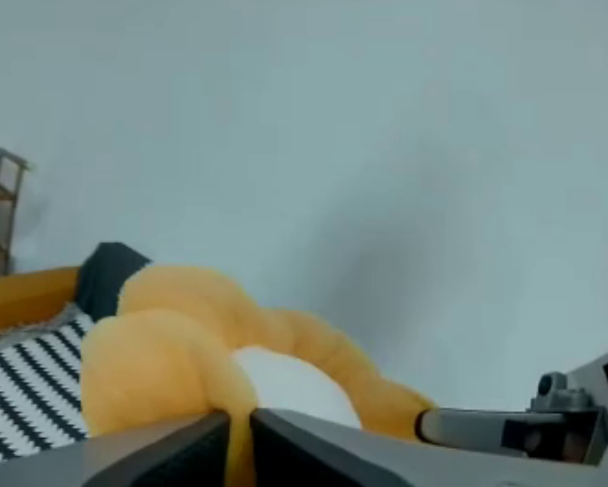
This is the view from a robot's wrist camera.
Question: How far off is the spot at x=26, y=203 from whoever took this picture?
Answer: ~0.801 meters.

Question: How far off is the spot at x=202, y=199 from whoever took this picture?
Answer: ~0.726 meters.

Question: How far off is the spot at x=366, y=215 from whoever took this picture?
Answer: ~0.689 meters.

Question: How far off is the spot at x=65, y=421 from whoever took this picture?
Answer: ~0.399 meters.

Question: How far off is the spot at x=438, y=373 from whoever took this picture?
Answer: ~0.688 meters.

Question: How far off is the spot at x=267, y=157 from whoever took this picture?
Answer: ~0.704 meters.

